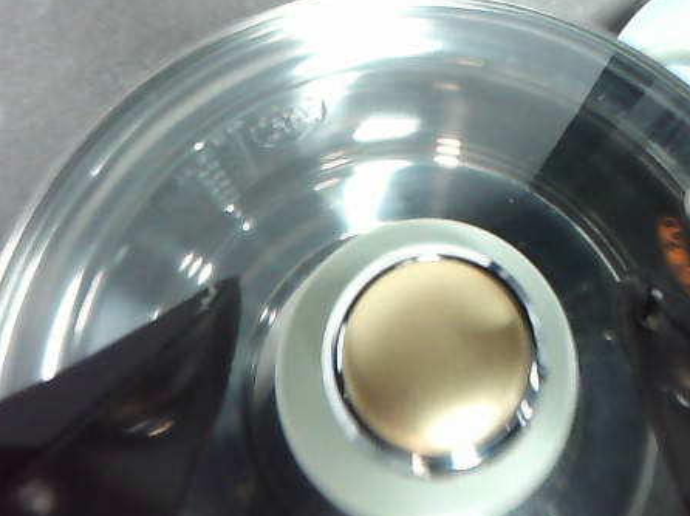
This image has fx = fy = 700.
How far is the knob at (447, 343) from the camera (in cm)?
13.5
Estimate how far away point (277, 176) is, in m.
0.256
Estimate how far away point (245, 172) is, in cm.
24.8
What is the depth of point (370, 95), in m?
0.246
